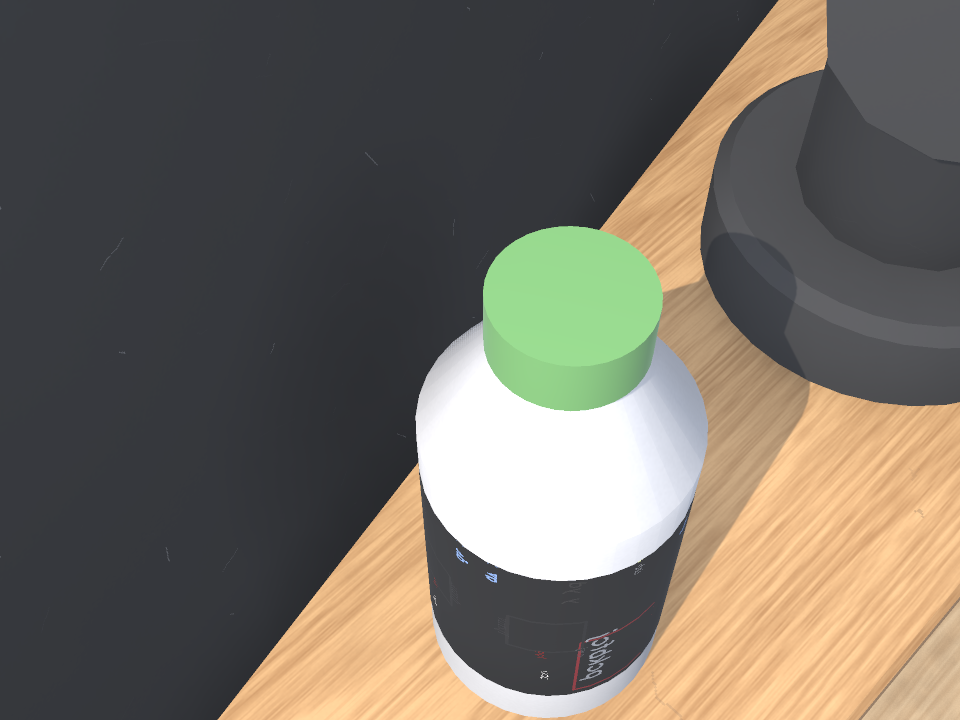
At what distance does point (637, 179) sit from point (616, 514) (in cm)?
19.6

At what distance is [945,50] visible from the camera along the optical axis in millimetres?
250

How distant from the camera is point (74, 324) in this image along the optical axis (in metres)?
0.174

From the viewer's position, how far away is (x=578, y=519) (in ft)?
0.701

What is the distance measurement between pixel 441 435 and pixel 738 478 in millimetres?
129

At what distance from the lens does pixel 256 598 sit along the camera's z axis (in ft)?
0.902

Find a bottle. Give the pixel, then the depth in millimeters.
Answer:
(557, 475), 210 millimeters

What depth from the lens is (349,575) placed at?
1.014ft

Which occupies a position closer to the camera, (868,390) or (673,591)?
(673,591)

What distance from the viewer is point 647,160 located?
0.389 metres

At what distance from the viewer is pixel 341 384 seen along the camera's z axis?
0.263 metres

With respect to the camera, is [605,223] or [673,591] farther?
[605,223]

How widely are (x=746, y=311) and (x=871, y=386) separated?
1.56 inches

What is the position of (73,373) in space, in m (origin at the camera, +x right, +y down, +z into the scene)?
(-0.060, 0.002, 0.179)

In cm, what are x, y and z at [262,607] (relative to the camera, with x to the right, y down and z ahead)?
(-5.1, 5.8, 28.0)

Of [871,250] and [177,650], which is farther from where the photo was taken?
[871,250]

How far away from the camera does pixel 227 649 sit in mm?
274

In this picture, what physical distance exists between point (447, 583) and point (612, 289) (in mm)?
84
